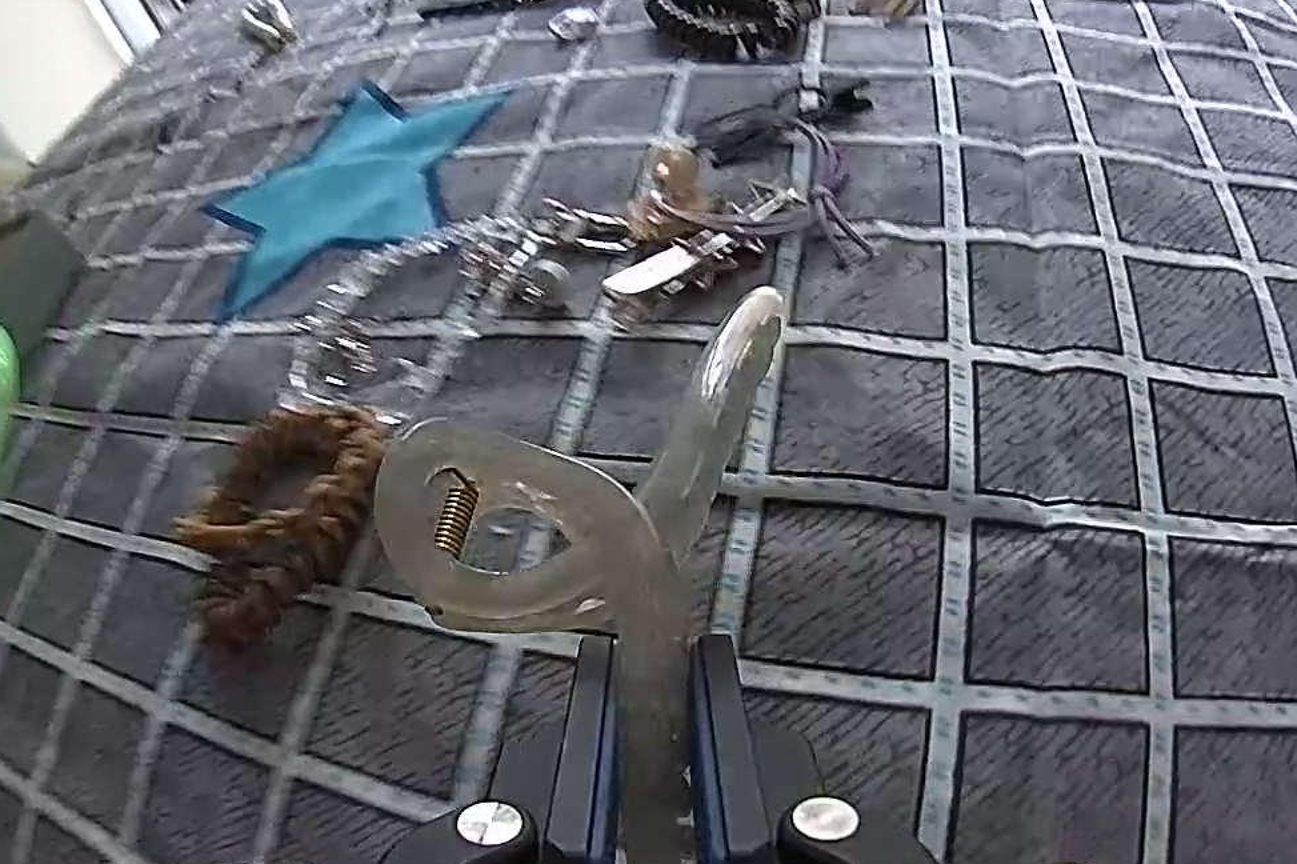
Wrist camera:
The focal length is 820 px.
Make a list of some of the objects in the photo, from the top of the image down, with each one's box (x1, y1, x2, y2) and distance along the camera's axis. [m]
black hair clip: [797, 77, 874, 121]; 0.229 m
brown braided hair tie: [172, 408, 385, 648]; 0.168 m

